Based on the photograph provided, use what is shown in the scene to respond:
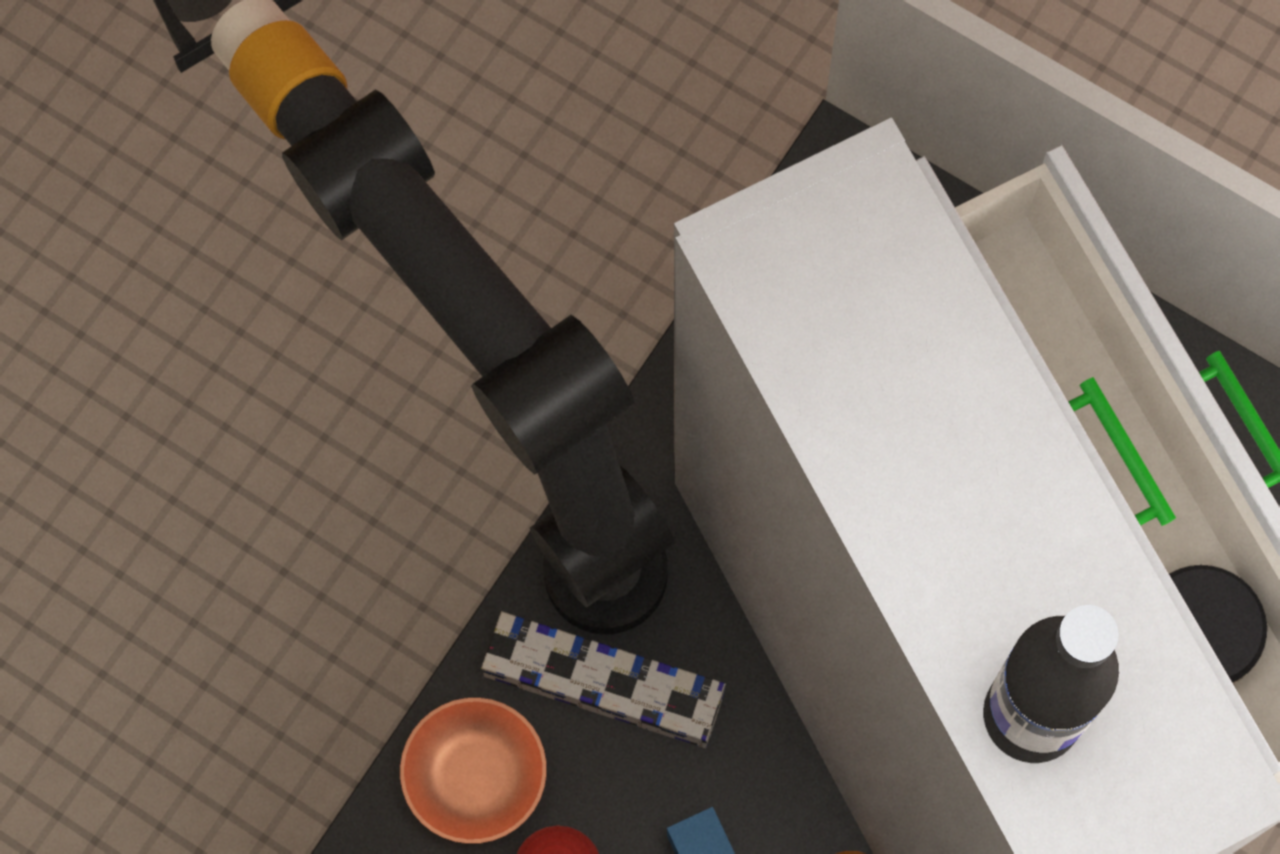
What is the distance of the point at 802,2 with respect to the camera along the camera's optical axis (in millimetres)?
3193

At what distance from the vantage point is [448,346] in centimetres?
308.0

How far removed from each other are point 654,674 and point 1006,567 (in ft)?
1.967

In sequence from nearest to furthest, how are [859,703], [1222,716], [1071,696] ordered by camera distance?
[1071,696], [1222,716], [859,703]

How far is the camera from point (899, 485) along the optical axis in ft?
5.515

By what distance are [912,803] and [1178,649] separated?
307 millimetres

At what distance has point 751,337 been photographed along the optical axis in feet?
5.606

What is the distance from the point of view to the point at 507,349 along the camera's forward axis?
1904 mm

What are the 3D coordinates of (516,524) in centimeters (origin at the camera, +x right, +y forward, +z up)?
(-13.6, 302.1, -10.8)

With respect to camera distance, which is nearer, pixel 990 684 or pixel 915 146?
pixel 990 684

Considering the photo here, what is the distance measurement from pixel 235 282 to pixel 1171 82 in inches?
43.21

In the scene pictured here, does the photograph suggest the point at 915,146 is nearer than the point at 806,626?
No

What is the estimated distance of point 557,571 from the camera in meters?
2.166

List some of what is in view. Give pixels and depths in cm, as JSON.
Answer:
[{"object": "bowl", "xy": [473, 770], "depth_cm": 222.9}, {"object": "box", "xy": [603, 679], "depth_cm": 221.4}]

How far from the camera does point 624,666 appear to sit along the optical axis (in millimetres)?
2217

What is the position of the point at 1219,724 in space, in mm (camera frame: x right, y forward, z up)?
(346, 1637, -178)

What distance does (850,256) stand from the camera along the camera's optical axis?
1.723 meters

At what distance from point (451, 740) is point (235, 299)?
39.34 inches
